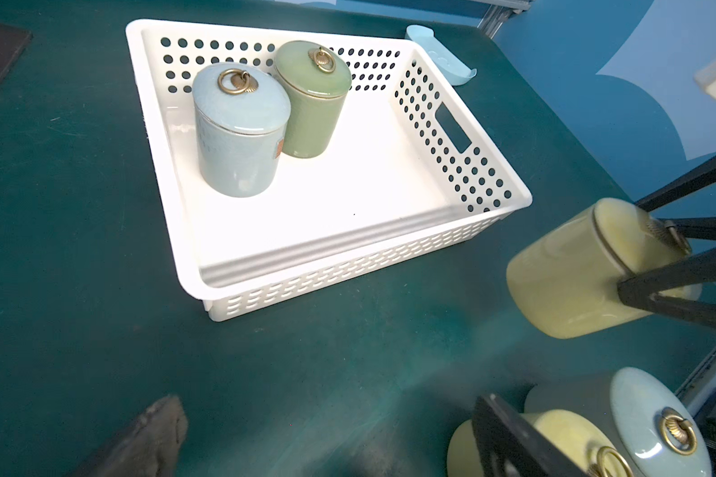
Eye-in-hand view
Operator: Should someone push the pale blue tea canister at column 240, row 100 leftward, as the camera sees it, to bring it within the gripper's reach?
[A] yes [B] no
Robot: B
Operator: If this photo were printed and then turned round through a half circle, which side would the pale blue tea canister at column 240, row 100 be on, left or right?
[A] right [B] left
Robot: A
